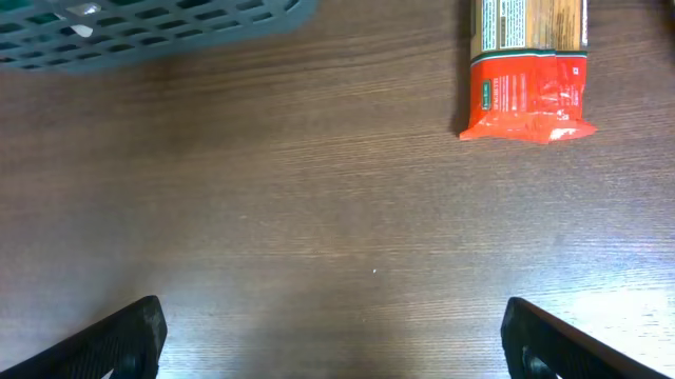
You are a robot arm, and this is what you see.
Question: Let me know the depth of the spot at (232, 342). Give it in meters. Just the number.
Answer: 0.35

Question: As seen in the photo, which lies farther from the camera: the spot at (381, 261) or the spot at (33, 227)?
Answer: spot at (33, 227)

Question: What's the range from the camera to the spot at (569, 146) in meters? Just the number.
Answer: 0.29

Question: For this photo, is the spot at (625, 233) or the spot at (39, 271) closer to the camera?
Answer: spot at (625, 233)

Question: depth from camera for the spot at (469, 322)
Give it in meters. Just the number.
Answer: 0.30

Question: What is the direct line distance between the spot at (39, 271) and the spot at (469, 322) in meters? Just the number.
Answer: 0.48

